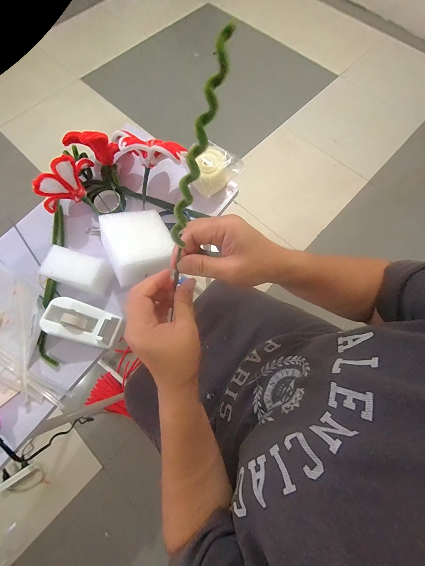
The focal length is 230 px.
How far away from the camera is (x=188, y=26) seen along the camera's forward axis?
1293 mm

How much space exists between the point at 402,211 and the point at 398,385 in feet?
5.043

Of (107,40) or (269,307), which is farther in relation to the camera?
(107,40)

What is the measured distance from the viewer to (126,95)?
151.4cm

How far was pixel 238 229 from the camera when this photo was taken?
219 millimetres

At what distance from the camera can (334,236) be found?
4.491ft

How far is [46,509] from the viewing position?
83.1 centimetres

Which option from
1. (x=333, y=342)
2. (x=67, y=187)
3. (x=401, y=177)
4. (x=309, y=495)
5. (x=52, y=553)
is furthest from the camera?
(x=401, y=177)

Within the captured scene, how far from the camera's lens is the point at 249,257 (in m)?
0.223

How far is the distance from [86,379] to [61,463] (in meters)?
0.321

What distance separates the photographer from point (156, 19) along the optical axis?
1.831m

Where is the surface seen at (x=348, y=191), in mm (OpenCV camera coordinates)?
(719, -483, 1233)

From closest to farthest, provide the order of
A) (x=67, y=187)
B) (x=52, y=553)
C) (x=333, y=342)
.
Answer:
1. (x=333, y=342)
2. (x=67, y=187)
3. (x=52, y=553)

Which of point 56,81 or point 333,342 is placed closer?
point 333,342

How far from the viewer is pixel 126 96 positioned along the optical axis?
1.513 m

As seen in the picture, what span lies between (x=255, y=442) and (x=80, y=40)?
8.222ft

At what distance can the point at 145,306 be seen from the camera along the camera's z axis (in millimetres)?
217

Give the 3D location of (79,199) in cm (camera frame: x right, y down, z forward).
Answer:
(-22.0, -13.8, 38.4)

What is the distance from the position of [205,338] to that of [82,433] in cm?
70.9

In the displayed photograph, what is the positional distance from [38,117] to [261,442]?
2037mm

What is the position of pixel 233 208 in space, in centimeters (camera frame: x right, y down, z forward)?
(10.2, -37.0, 115.8)

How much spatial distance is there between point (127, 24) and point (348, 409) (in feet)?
8.786

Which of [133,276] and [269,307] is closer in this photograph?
[133,276]
